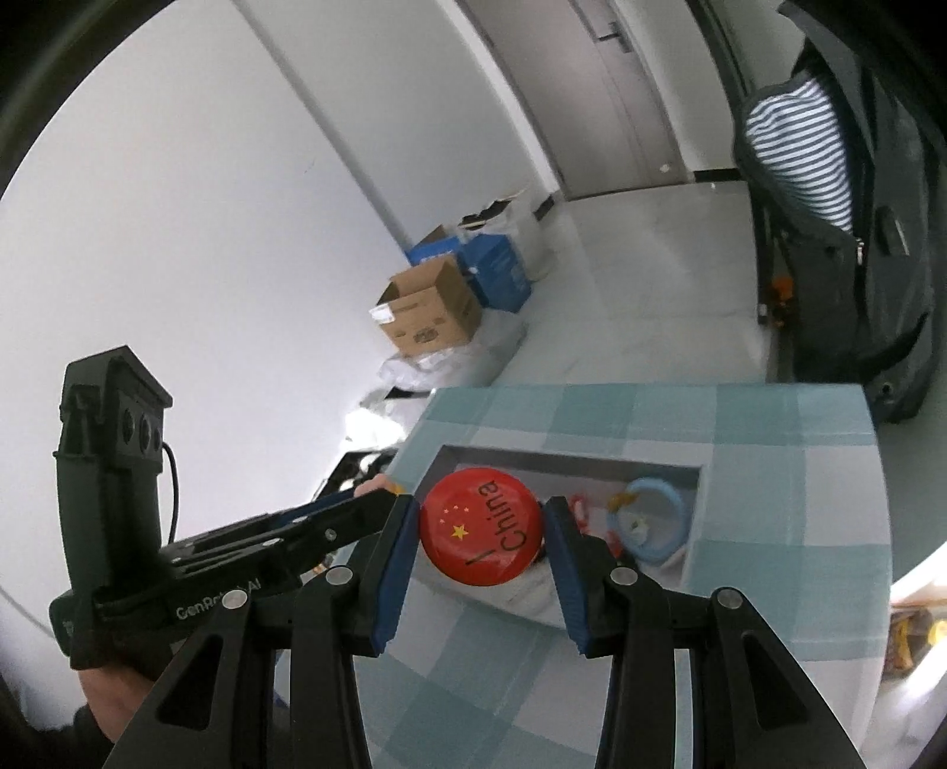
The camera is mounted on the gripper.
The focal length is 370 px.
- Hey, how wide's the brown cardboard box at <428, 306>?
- 11.7 inches
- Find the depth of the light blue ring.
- 7.8 inches
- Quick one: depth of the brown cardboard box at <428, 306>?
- 39.5 inches
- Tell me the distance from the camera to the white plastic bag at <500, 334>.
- 44.1 inches
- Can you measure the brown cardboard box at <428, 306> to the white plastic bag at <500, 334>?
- 9.7 inches
